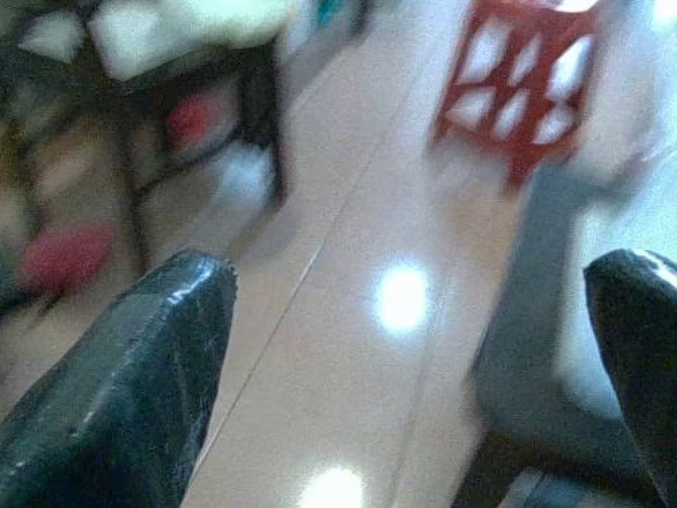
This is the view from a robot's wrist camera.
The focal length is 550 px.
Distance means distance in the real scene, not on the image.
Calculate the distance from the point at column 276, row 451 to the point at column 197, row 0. Estimated: 0.813 m.
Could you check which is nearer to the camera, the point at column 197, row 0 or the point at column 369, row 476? Going with the point at column 369, row 476.
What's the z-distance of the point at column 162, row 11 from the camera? Looks like 0.980 m.
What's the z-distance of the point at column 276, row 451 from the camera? It's 0.892 m away.
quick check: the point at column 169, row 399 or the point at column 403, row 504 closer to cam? The point at column 169, row 399 is closer.
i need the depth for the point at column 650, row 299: About 0.079 m from the camera.
